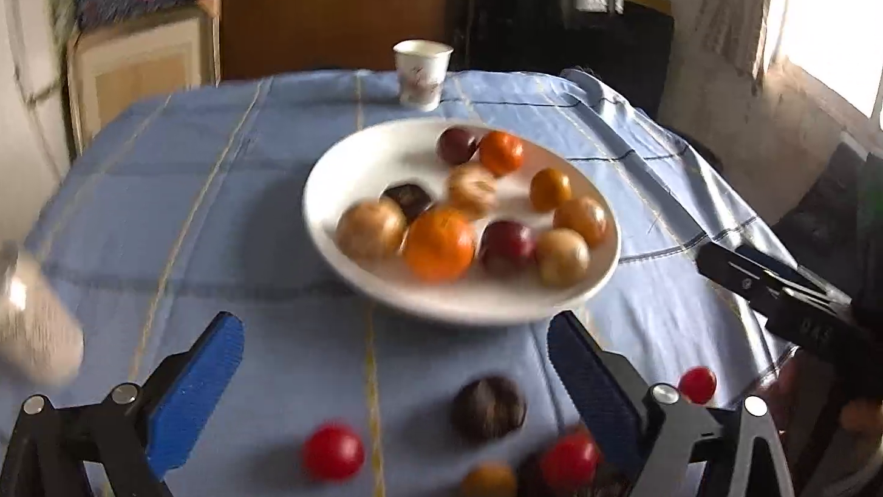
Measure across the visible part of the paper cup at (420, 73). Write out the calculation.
True span ≈ 6.5 cm
Endpoints: (396, 68), (444, 79)
Span in pixels = √((444 − 396)² + (79 − 68)²) = 49 px
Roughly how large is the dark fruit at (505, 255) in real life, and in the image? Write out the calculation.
True span ≈ 3.8 cm
Endpoints: (501, 276), (512, 221)
Span in pixels = √((512 − 501)² + (276 − 221)²) = 56 px
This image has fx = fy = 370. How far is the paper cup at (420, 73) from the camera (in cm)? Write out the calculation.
Depth = focal length × true span / span in pixels = 370 × 6.5 / 49 = 49.1 cm
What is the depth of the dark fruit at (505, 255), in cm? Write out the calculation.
Depth = focal length × true span / span in pixels = 370 × 3.8 / 56 = 25.1 cm
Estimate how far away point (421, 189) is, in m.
0.30
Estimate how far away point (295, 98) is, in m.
0.51
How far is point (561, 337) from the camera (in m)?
0.10
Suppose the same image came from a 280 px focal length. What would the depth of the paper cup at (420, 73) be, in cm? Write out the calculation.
Depth = focal length × true span / span in pixels = 280 × 6.5 / 49 = 37.1 cm
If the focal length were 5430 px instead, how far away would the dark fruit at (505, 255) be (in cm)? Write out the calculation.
Depth = focal length × true span / span in pixels = 5430 × 3.8 / 56 = 368.5 cm
